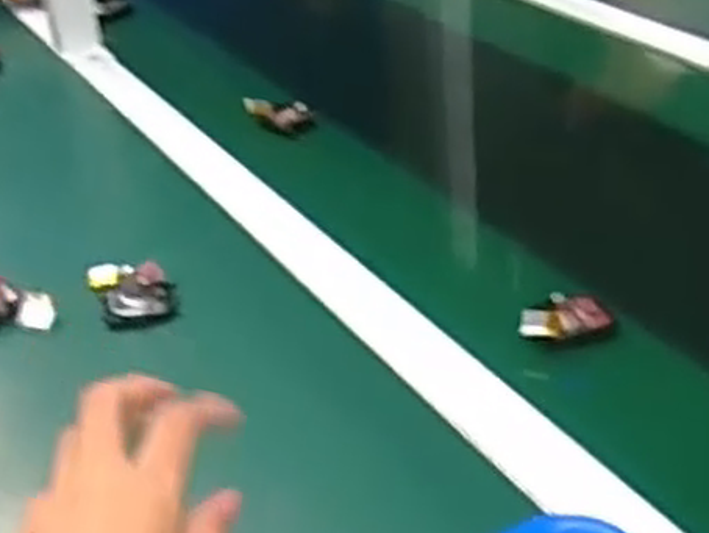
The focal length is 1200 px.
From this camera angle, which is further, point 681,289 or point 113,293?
point 681,289

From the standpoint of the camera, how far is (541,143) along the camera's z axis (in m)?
1.803

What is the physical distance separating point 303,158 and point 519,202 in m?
0.917

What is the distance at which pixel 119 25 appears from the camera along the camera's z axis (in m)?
1.280

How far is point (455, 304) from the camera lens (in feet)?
2.480

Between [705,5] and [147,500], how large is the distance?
4.363 feet

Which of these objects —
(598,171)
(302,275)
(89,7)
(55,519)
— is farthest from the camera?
(598,171)

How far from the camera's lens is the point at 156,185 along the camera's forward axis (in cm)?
94.4

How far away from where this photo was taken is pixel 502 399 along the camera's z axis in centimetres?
65.0

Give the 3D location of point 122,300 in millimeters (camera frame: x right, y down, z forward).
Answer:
(-147, 22, 756)

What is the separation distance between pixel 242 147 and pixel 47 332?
0.274 metres

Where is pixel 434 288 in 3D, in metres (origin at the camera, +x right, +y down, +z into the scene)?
(0.052, 0.014, 0.776)

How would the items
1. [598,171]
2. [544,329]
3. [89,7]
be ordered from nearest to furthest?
[544,329] → [89,7] → [598,171]

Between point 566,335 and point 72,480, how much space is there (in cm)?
32.6

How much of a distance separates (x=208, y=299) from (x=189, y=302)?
0.013 meters

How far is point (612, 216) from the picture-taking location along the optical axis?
1.810 metres

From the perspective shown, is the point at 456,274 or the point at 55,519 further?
the point at 456,274

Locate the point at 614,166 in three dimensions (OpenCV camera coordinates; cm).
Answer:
(38.5, -14.8, 178.2)

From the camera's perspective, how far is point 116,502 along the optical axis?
0.447m

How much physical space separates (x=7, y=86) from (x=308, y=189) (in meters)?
0.383

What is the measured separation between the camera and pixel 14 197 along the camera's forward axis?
1094mm

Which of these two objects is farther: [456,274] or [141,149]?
[141,149]

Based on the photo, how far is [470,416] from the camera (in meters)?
0.648
